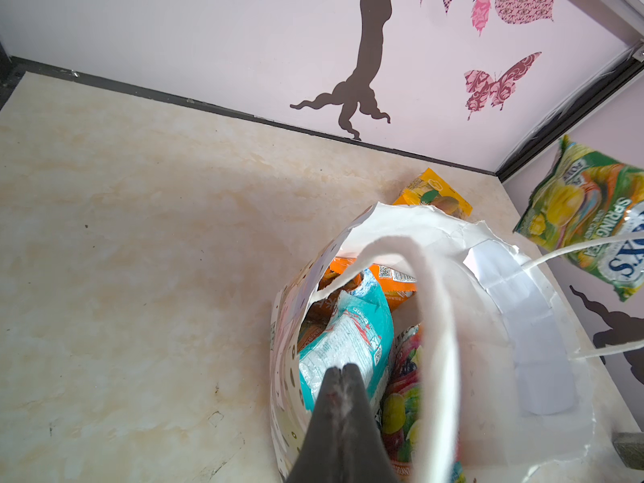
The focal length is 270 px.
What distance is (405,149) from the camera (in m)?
0.740

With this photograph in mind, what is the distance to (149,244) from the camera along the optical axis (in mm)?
377

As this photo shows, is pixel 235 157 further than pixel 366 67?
No

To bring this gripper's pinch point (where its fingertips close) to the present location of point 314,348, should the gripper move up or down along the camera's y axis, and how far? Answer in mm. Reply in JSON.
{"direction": "down", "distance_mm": 21}

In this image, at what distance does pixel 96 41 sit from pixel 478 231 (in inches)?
24.29

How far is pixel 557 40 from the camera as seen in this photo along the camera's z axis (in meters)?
0.547

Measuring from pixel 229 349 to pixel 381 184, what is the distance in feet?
1.424

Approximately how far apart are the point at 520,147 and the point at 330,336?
37.05 inches

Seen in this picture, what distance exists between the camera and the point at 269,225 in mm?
456

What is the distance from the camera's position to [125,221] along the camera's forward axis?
1.249 feet

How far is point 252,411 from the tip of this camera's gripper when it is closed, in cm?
28.6

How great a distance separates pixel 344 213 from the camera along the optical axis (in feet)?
1.724

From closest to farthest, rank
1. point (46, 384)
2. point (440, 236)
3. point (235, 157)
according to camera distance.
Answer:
point (440, 236), point (46, 384), point (235, 157)

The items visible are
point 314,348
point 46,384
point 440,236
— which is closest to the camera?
point 314,348

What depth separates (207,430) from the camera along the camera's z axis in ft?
1.018

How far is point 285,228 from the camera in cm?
46.3

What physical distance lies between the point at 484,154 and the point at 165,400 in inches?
37.10

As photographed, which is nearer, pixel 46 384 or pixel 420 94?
pixel 46 384

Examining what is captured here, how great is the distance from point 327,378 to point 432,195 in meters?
0.537

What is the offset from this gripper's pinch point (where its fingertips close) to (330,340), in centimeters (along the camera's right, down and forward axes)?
(0.1, 1.8, 9.8)

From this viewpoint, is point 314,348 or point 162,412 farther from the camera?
point 162,412

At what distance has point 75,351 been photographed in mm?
304

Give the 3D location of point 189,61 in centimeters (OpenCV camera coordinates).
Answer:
(-23.6, -30.2, 48.8)

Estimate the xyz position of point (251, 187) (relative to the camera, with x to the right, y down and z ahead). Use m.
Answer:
(-0.121, -0.089, 0.477)

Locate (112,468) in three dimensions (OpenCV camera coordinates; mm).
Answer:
(-196, 198, 276)

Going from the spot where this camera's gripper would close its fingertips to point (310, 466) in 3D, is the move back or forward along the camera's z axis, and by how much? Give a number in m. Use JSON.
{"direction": "back", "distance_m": 0.037}

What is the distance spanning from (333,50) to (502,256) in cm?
47.7
